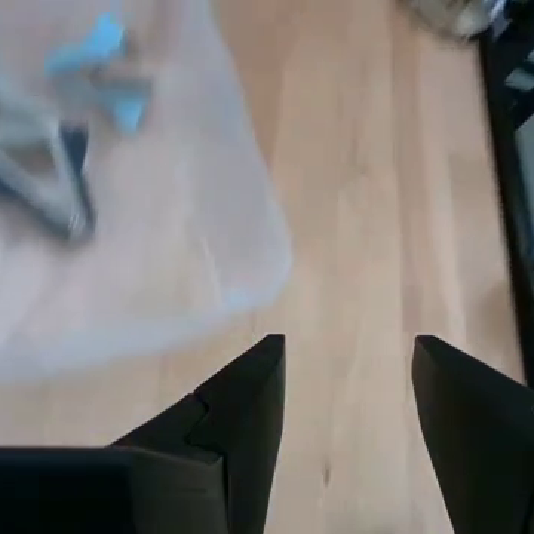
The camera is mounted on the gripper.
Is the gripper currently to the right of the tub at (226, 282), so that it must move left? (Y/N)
Y

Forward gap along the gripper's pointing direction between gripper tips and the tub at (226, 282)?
Roughly 16.0cm.

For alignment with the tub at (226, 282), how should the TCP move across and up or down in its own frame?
Left: 5.5cm; down: 4.5cm.

